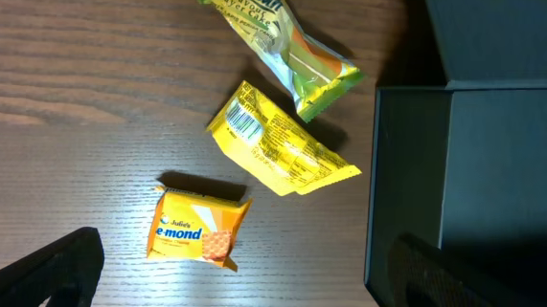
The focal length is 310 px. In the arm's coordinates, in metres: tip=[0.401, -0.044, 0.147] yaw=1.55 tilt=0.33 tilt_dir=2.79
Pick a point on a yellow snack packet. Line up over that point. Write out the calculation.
Yellow snack packet: pixel (262, 140)
Where the gripper would land: (221, 154)
Offset right in the image: about 0.029 m
Offset up in the image: about 0.012 m
Image right, in the arm's axes = (cos(yaw), sin(yaw)) = (cos(1.55), sin(1.55)) = (0.021, 1.000)
Image up, in the arm's axes = (-sin(yaw), cos(yaw)) = (-1.000, 0.021)
Move = offset right * image right + offset up * image up = 0.029 * (0.021, 1.000) + 0.012 * (-1.000, 0.021) = (-0.011, 0.029) m
Target = tip + move = (0.401, -0.044) + (-0.011, 0.029) = (0.390, -0.015) m
Length of the move = sqrt((-0.011)^2 + 0.029^2) = 0.031 m
Already lined up (within 0.02 m)? 0.031 >= 0.02, so no
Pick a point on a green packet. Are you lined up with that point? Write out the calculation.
Green packet: pixel (315, 73)
Where the gripper would land: (221, 154)
Offset right in the image: about 0.064 m
Offset up in the image: about 0.058 m
Image right, in the arm's axes = (cos(yaw), sin(yaw)) = (cos(1.55), sin(1.55)) = (0.021, 1.000)
Image up, in the arm's axes = (-sin(yaw), cos(yaw)) = (-1.000, 0.021)
Move = offset right * image right + offset up * image up = 0.064 * (0.021, 1.000) + 0.058 * (-1.000, 0.021) = (-0.057, 0.065) m
Target = tip + move = (0.401, -0.044) + (-0.057, 0.065) = (0.344, 0.021) m
Length of the move = sqrt((-0.057)^2 + 0.065^2) = 0.086 m
Lined up (within 0.02 m)? 0.086 >= 0.02, so no
